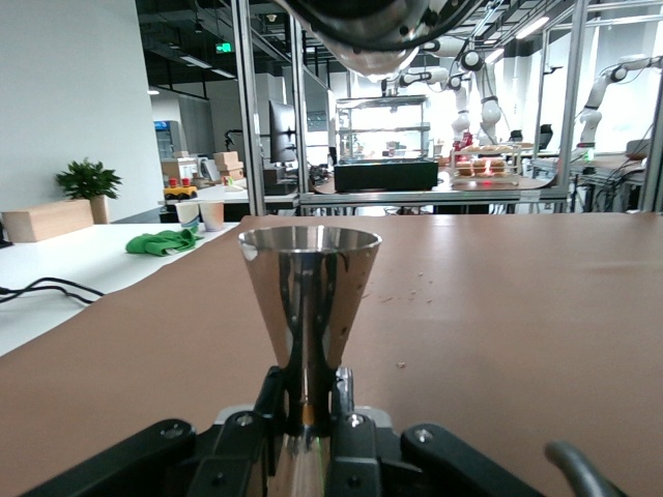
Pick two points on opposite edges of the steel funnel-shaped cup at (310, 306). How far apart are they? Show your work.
Real size ≈ 7.5 cm
Edge pixels: (310, 227), (310, 428)
Apparent size = 428 - 227 = 201 px
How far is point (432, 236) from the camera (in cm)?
97.6
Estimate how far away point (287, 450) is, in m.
0.141
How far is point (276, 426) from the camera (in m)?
0.131
